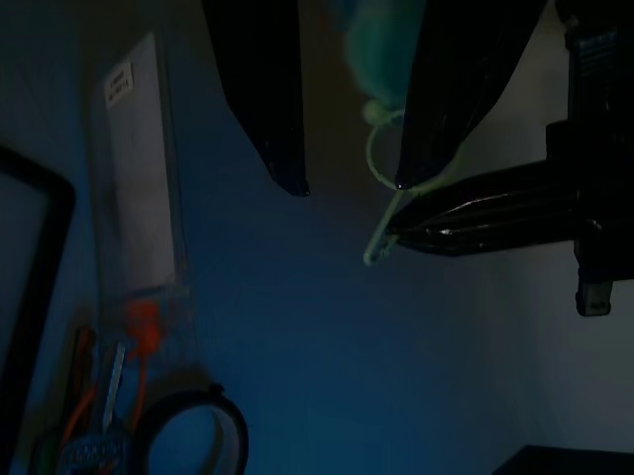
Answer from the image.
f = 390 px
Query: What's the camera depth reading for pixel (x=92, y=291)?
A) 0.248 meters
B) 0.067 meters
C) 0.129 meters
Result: C
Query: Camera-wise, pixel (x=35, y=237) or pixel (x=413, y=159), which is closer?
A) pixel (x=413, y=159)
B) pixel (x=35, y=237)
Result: A
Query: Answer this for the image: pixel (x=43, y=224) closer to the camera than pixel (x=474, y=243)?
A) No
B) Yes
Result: B
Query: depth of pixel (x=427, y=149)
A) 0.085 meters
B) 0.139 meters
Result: A
